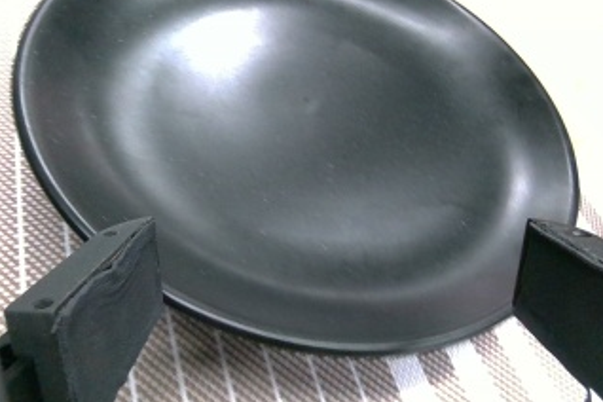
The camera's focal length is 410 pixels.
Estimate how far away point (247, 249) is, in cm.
13.5
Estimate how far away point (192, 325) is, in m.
0.13
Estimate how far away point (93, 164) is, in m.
0.13
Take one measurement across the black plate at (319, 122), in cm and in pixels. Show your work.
Real span ≈ 18.9 cm
Edges: (35, 169), (573, 169)
Apparent span = 573 − 35 = 538 px
